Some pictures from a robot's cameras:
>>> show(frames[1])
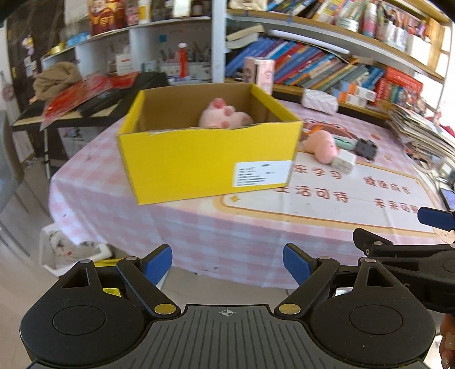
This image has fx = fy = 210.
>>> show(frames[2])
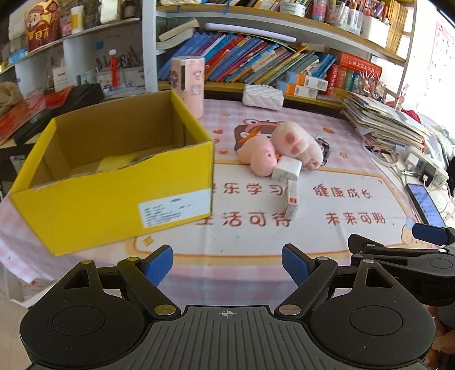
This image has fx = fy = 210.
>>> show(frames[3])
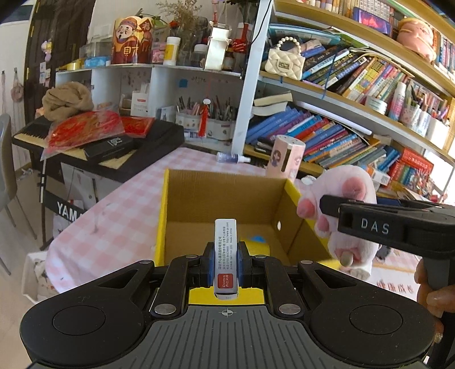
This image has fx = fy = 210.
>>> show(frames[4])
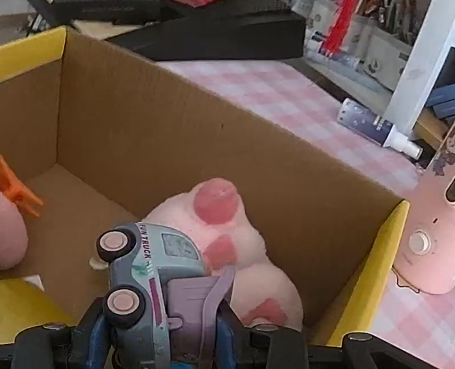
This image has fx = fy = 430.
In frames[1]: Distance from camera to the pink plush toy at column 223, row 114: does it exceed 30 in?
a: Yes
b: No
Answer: b
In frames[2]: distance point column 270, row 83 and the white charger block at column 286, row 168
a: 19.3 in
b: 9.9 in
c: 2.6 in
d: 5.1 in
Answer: a
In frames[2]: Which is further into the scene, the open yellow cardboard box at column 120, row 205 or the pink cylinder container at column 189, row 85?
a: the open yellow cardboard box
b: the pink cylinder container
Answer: b
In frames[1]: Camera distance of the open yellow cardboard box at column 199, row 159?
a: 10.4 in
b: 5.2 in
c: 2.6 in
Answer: a
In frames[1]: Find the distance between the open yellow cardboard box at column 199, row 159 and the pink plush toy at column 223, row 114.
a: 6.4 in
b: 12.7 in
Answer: a
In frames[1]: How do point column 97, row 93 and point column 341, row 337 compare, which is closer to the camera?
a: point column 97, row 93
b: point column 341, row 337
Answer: b
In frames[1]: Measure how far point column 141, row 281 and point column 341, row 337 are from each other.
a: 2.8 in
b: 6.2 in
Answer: a
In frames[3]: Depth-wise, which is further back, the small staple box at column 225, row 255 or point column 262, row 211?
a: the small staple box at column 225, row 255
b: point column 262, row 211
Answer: b
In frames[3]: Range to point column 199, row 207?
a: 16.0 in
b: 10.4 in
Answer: a
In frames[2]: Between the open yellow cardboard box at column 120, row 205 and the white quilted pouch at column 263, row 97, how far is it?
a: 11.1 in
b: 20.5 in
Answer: b
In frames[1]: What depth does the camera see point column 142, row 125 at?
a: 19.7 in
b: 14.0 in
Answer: b
